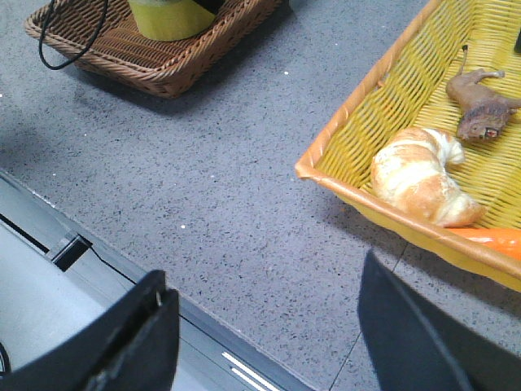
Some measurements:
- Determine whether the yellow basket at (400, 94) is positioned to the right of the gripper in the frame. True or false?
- true
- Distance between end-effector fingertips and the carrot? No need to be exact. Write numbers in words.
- twenty-four centimetres
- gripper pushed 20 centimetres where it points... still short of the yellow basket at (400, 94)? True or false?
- true
